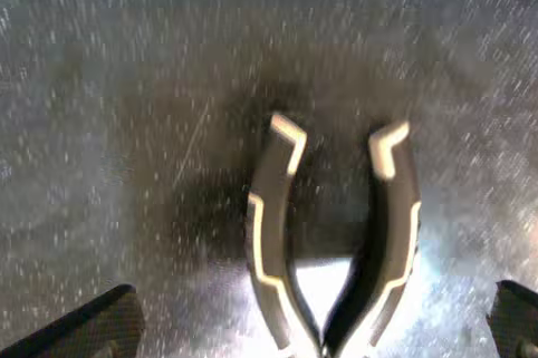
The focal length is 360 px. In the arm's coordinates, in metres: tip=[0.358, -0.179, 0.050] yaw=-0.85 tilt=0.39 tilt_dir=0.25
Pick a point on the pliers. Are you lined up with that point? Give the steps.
Pliers: at (272, 223)
Spot straight below the gripper: (296, 259)
Gap right in the picture ≈ -0.009 m
Gap up in the picture ≈ 0.019 m
Picture right, in the arm's axes = (cos(yaw), sin(yaw)) = (cos(-0.85), sin(-0.85)) = (0.660, -0.751)
Picture up, in the arm's axes = (-sin(yaw), cos(yaw)) = (0.751, 0.660)
Move = gap right * picture right + gap up * picture up = -0.009 * (0.660, -0.751) + 0.019 * (0.751, 0.660) = (0.008, 0.019) m
Target = tip + move = (0.358, -0.179) + (0.008, 0.019) = (0.366, -0.160) m
Length of the move = sqrt(0.008^2 + 0.019^2) = 0.021 m
Lined up (within 0.02 m)? 0.021 >= 0.02, so no
